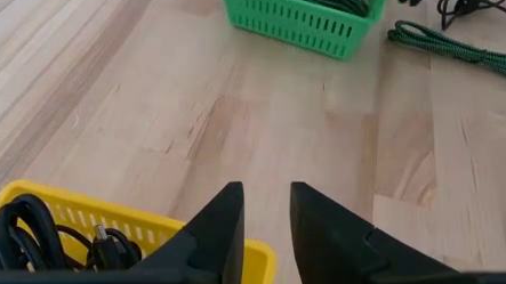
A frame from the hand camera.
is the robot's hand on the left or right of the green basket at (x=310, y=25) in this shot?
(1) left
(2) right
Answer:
1
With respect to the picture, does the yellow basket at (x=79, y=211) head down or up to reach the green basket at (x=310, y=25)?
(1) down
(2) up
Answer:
2
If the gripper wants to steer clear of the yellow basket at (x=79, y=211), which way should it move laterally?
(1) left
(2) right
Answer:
2
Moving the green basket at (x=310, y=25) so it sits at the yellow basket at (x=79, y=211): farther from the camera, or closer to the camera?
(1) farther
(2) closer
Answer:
2
